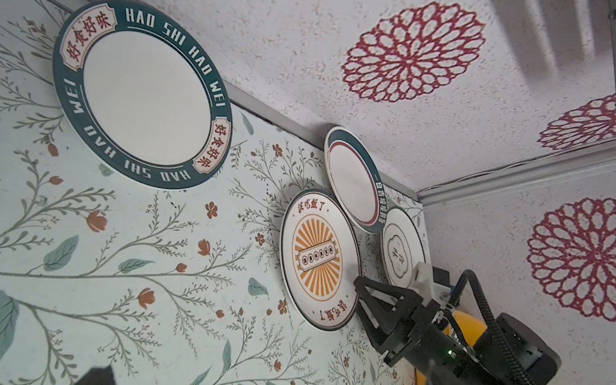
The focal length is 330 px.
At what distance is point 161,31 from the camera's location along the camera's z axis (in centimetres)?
33.4

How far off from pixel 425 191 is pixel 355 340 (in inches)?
19.59

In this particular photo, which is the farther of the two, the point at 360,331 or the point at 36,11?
the point at 360,331

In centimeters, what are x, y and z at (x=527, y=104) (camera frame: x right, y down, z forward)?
(33.8, -12.9, 56.7)

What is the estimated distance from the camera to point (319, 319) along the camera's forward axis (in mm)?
425

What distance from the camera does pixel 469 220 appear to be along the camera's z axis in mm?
834

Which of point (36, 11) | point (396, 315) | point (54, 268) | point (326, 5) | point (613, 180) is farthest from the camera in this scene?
point (613, 180)

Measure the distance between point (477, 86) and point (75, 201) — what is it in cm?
53.1

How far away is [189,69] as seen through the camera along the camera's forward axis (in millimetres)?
357

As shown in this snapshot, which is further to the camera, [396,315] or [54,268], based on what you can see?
[396,315]

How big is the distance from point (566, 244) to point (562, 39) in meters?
0.43

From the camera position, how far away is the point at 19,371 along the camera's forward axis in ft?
0.64

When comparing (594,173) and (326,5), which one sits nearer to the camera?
(326,5)

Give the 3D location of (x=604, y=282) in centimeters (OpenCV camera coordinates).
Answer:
(53.2, 15.4, 66.8)

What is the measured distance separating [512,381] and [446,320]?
0.319ft

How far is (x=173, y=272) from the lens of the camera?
29.7 centimetres

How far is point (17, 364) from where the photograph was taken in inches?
7.64

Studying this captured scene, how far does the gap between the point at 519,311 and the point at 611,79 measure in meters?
0.43

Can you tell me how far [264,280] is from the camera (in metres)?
0.38

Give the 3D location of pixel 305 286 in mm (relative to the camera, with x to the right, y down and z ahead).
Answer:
(-7, 116, 430)

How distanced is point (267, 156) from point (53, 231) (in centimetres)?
26.1

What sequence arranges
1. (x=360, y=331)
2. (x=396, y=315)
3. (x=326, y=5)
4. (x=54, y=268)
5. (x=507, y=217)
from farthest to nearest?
1. (x=507, y=217)
2. (x=360, y=331)
3. (x=396, y=315)
4. (x=326, y=5)
5. (x=54, y=268)

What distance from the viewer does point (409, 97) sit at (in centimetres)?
53.1
